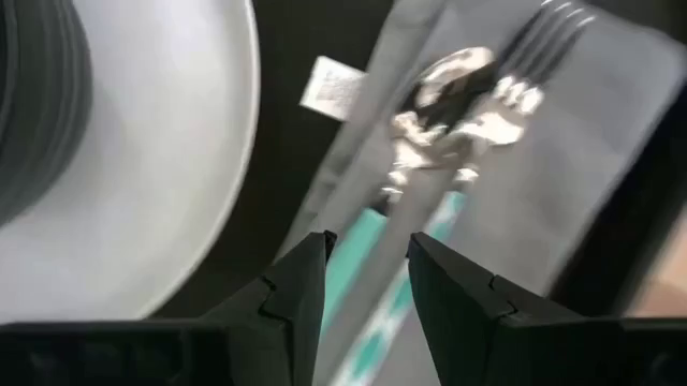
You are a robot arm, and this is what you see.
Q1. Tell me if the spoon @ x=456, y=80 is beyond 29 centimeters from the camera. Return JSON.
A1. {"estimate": false}

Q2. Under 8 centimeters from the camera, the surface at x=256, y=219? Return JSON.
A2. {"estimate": false}

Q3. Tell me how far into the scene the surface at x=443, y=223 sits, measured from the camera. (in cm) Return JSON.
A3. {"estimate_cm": 17.7}

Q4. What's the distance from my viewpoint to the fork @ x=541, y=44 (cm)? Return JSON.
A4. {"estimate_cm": 17.3}

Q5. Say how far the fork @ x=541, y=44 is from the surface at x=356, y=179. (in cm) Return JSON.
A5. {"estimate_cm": 11.5}

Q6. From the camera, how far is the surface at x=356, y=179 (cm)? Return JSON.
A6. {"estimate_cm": 17.0}

